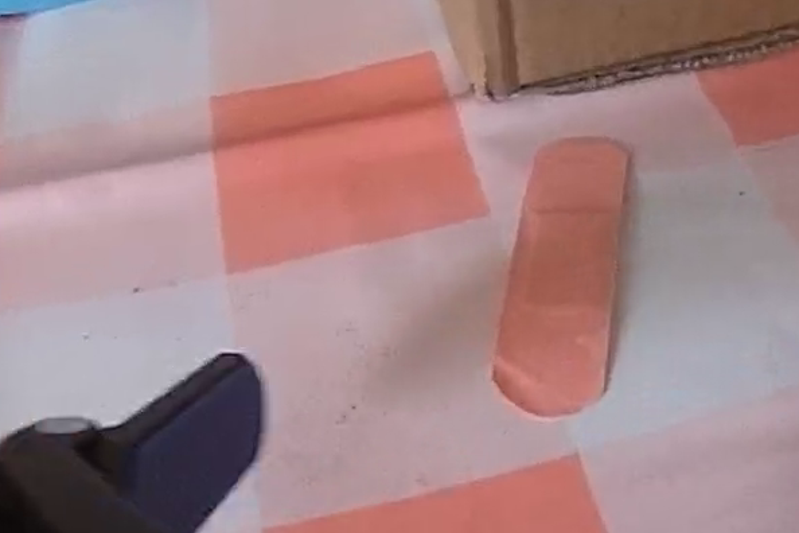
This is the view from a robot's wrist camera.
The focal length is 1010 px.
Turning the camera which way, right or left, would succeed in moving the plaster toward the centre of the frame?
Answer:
Right.
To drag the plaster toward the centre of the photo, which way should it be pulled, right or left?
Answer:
Left.
